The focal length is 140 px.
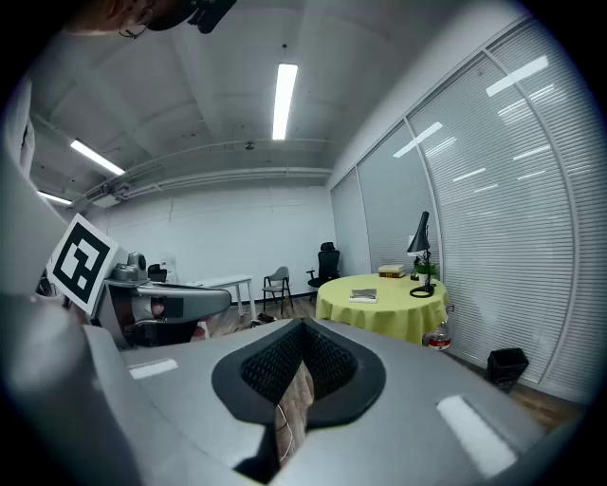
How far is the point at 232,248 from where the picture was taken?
2.890 metres

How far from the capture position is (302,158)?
3.138 m

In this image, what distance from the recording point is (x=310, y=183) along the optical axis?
10.953 ft

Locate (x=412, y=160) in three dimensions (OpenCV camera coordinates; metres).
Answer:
(1.133, -0.869, 1.158)

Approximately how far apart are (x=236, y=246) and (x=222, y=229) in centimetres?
50.4

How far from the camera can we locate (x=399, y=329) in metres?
0.581

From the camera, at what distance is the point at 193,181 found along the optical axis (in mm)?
2373

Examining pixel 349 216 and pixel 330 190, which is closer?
pixel 349 216

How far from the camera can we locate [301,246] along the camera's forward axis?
3.151 meters

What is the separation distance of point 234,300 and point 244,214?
1.851 meters

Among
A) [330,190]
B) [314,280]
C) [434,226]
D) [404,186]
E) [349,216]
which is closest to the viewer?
[434,226]

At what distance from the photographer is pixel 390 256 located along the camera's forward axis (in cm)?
164.2

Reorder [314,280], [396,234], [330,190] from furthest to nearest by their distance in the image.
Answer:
[330,190] > [314,280] > [396,234]

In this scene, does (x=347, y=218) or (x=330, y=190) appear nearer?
(x=347, y=218)

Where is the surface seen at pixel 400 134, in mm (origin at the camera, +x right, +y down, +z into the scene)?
(1098, -1241, 1196)

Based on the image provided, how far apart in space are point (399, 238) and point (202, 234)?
11.787 feet

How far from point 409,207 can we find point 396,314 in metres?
1.223

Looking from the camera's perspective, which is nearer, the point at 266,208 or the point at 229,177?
the point at 229,177

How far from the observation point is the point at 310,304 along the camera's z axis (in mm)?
2656

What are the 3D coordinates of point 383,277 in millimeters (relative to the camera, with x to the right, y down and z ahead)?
(787, 330, 1282)

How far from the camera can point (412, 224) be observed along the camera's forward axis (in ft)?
4.260

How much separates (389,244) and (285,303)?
2.231m

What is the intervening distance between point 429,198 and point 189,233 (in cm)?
410.4
